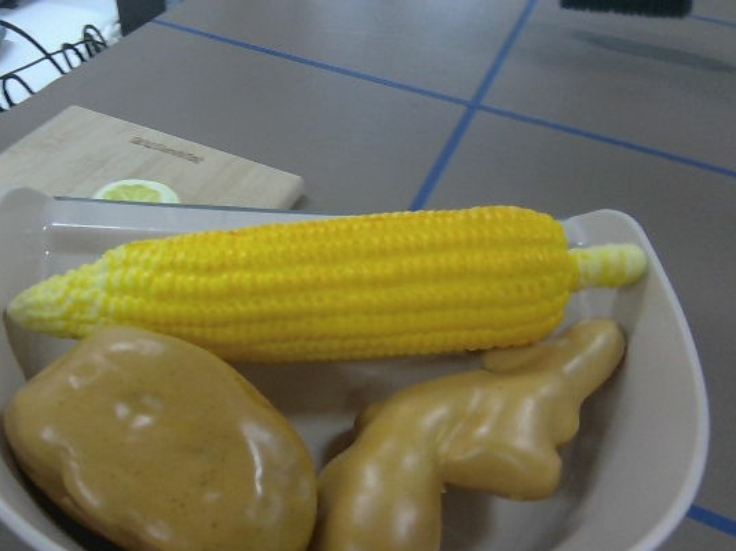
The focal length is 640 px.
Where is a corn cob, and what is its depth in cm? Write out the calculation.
Pixel: (410, 282)
Edge pixels: (10, 315), (644, 263)
Apparent size = √((644 - 10)² + (315 - 263)²) = 636 px
True size ≈ 21.8 cm
Depth = focal length × true size / apparent size = 640 × 21.8 / 636 = 21.9 cm
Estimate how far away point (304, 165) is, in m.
0.579
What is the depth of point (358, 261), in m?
0.207
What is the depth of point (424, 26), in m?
0.797
